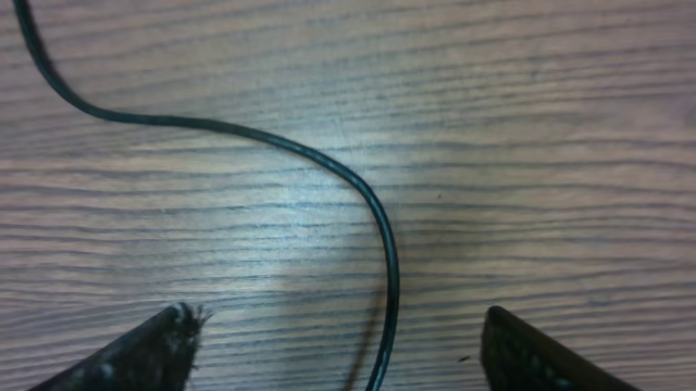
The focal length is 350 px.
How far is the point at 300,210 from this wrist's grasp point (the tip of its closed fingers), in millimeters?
79

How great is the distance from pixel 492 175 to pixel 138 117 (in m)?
0.171

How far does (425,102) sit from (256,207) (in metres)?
0.095

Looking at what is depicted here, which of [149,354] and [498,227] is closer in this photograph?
[149,354]

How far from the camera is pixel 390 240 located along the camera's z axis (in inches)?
6.32

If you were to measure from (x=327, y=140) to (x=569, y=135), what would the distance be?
0.114 meters

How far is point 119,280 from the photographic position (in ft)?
0.544

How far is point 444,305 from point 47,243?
19.1cm

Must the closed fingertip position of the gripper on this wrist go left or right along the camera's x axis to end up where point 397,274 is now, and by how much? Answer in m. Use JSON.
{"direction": "right", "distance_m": 0.024}

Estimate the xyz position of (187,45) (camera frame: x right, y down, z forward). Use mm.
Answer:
(-78, -74, 174)

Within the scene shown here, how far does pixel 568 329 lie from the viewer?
159 mm

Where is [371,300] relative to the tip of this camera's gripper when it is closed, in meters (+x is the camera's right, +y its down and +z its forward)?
(0.012, 0.014, 0.068)

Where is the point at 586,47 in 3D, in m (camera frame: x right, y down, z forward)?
(0.117, -0.071, 0.169)

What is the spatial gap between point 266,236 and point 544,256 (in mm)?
129

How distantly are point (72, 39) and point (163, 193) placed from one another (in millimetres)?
93

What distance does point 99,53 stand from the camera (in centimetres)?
17.5

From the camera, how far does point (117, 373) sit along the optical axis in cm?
6.0

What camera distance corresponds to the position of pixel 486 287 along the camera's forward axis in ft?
0.530

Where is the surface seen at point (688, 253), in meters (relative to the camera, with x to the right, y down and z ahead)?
(0.158, 0.027, 0.161)

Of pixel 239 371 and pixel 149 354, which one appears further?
pixel 239 371

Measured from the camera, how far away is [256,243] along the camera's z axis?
0.543ft

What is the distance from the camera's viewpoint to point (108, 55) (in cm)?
17.4

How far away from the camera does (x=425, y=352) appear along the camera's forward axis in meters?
0.160

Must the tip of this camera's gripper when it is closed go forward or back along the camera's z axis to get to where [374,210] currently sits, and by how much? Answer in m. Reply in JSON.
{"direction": "forward", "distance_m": 0.067}

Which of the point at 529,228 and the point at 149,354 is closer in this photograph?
the point at 149,354
